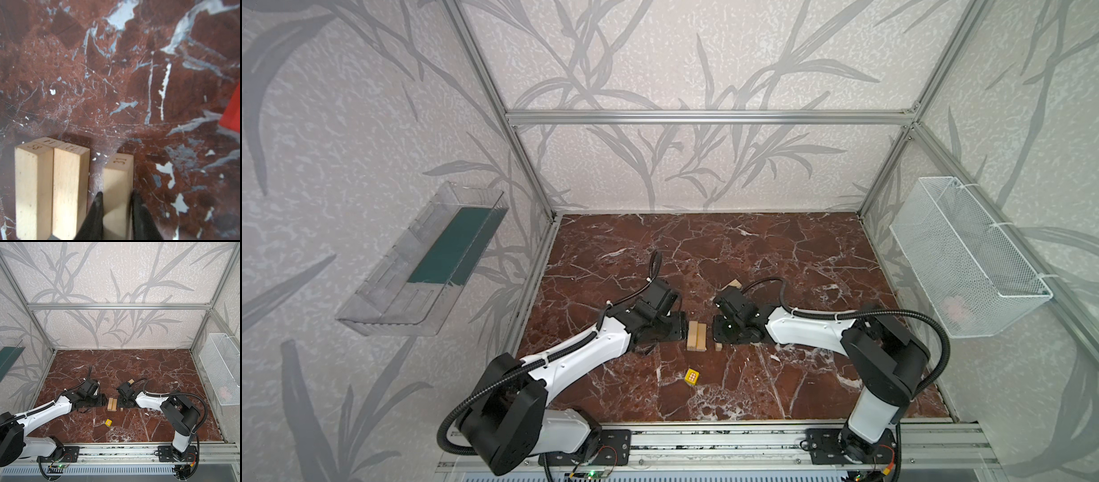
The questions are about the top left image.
How far sideways must you move the gripper to be aligned with the single pale bar at (118,178)? [millimetres]
=> 2 mm to the right or so.
Up or down, in the image from the gripper's camera, to point the fingers at the single pale bar at (118,178)?
=> It has to go up to point at the single pale bar at (118,178).
Let me know the depth of the single pale bar at (118,178). [millimetres]
=> Maybe 77 mm.
